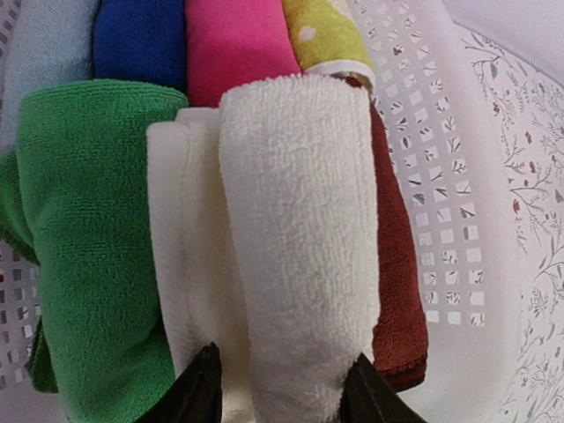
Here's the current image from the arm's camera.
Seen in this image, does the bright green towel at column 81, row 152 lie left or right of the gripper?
left

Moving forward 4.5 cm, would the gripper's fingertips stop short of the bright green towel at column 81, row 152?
no

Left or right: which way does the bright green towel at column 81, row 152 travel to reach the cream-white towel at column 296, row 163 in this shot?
right

